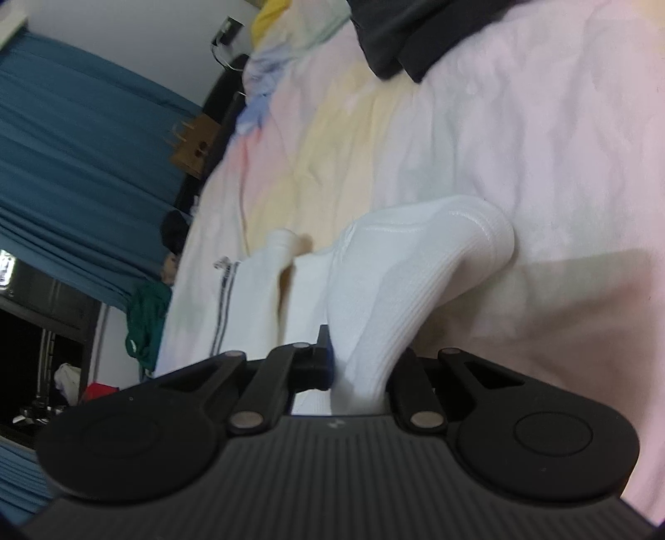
Q1. Camera distance of the surface at [538, 349] in centimetres?
A1. about 12.7 cm

Q2. depth of the dark garment located at [398, 37]
(in centimetres)
A2. about 26.1 cm

Q3. Report the depth value at the surface at [378, 25]. (in centimetres)
A3. about 27.7 cm

Q4. Could you estimate how far the bed cover located at [540, 145] is from the camera in centimetres?
A4. about 14.8 cm

Q5. Compared with the surface at [190, 31], is the surface at [423, 177] closer to the camera?
A5. yes

